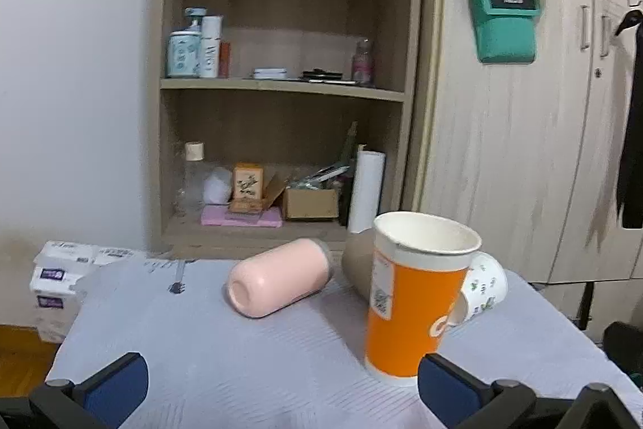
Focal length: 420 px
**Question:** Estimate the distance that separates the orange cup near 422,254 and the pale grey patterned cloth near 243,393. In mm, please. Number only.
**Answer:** 175

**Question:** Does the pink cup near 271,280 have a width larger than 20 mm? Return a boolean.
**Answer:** true

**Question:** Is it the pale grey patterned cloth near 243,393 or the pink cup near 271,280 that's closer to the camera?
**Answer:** pale grey patterned cloth

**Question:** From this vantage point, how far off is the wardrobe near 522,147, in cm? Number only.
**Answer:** 72.3

